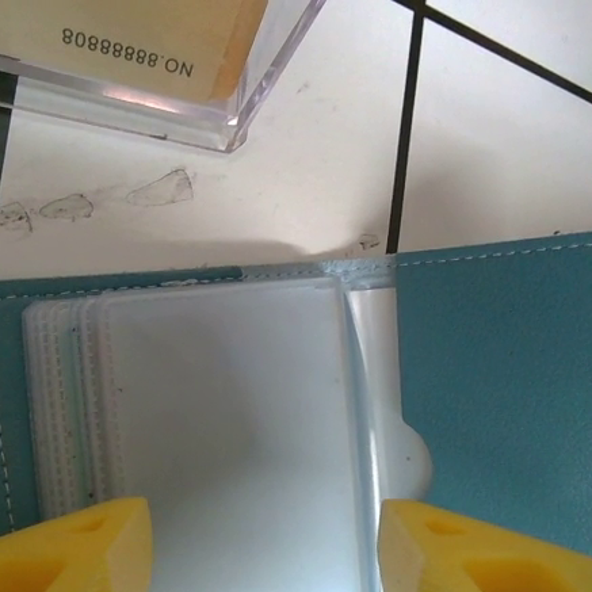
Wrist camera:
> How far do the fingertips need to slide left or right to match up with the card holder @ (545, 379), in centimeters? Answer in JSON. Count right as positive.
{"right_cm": 6.0}
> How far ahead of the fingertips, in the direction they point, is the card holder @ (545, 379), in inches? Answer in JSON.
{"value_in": 1.1}
